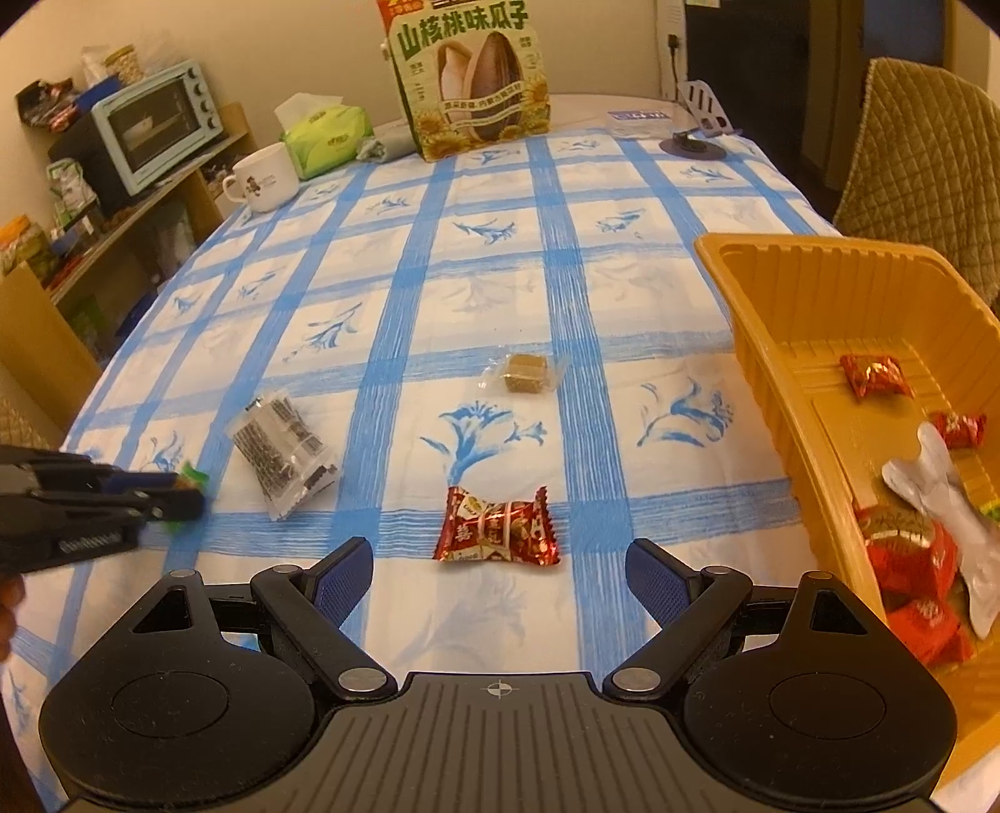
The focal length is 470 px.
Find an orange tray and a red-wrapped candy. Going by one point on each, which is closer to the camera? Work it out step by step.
Orange tray: at (807, 300), depth ≈ 23.4 cm
Red-wrapped candy: at (512, 531), depth ≈ 19.8 cm
Compare the depths: 19.8 < 23.4
Answer: red-wrapped candy
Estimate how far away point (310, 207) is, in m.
0.524
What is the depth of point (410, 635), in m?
0.187
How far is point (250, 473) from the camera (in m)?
0.258
